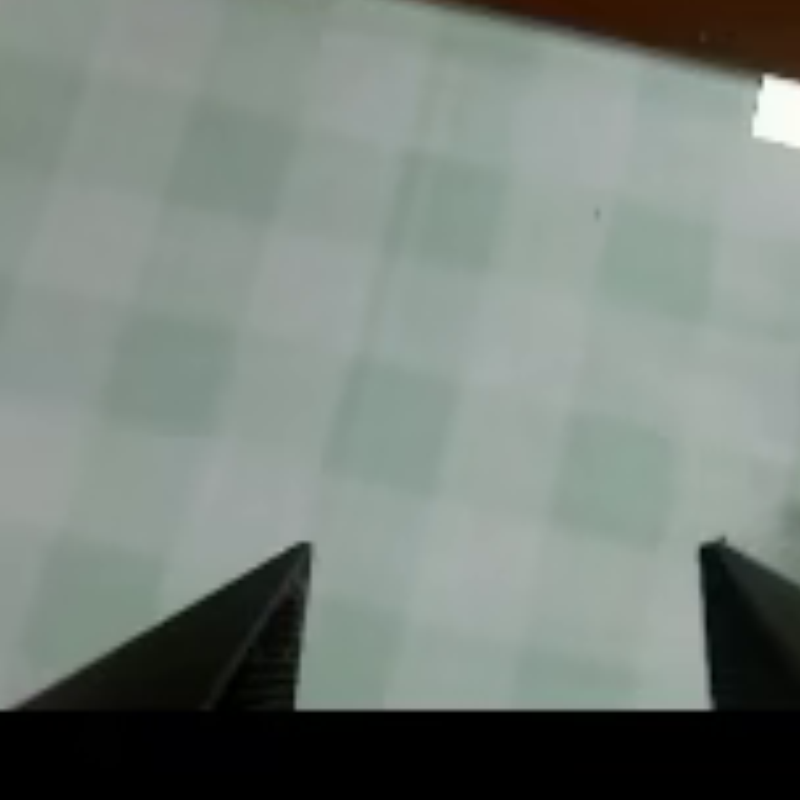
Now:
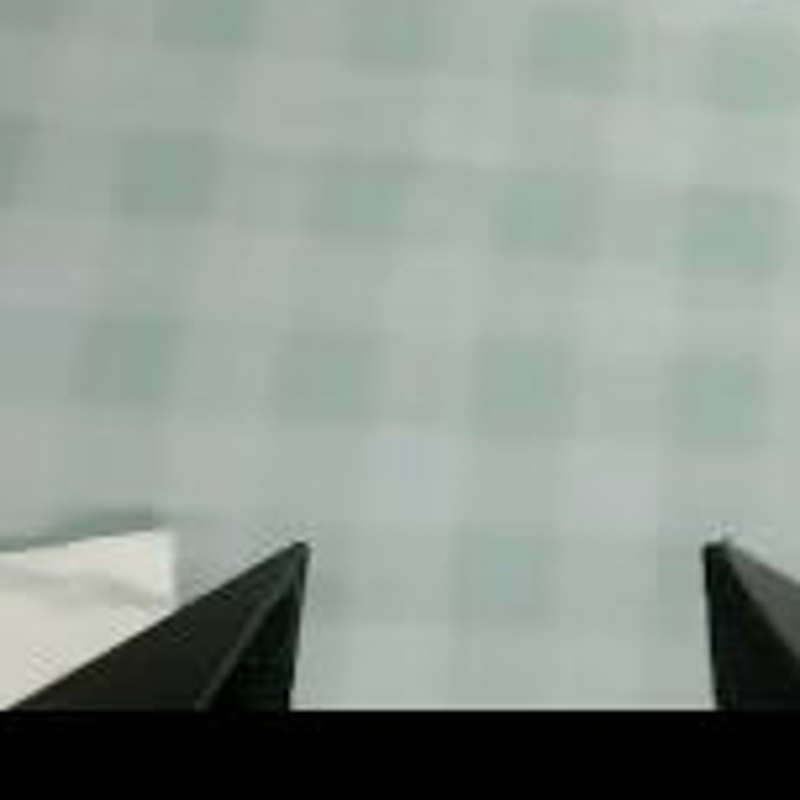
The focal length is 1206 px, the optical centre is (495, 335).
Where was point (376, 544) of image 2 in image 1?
out of view
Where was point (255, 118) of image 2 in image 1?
[481, 330]
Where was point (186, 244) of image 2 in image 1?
[381, 476]
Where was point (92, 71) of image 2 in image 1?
[295, 247]
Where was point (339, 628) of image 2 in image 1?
out of view
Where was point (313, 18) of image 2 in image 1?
[562, 218]
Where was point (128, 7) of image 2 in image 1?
[348, 178]
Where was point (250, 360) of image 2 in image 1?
[441, 636]
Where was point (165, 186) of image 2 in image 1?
[364, 400]
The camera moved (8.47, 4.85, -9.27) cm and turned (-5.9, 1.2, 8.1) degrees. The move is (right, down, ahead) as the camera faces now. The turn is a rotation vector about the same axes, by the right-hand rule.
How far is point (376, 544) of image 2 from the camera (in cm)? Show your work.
Same point in image 1: out of view, so can't triangulate
Depth by eye: about 47.5 cm
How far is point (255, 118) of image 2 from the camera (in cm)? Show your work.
Same point in image 1: (481, 330)
Lens distortion: small
With the camera's turn undone = (481, 330) rotated by (5.9, -1.2, -8.1) degrees = (446, 210)
Parallax in x = 446 - 255 = 191 px
Pixels from centre = 446 - 495 = -49 px
Depth = (focal length * move right - pixels from centre * move ahead) / parallax = (1206 * 8.47 - (-49) * (-9.27)) / 191 = (10214.82 - 454.23) / 191 = 9760.59 / 191 = 51.1 cm
